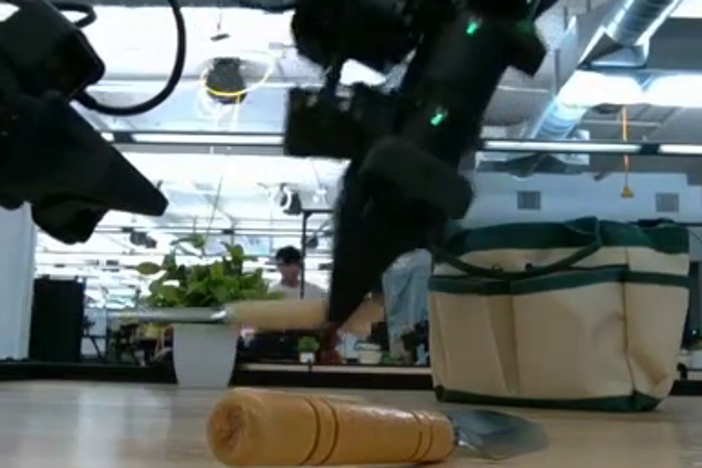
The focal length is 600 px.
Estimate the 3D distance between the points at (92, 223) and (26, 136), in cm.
12.5
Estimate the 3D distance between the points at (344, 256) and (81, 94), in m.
0.215
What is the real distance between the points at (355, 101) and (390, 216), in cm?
7.0
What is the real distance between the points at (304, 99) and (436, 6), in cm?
11.1
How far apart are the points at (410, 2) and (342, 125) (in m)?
0.097
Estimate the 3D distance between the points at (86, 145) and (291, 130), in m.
0.114
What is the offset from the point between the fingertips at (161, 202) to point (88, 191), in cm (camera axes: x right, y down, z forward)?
-3.5, -0.4, -1.6
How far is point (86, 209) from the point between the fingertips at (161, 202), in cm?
4.4
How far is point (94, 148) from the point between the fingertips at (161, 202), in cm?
4.5
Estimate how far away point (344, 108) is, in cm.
33.0
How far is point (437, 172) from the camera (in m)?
0.286
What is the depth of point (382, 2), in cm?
35.5
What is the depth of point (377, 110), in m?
0.353
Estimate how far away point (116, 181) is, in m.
0.337
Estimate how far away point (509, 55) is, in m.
0.370
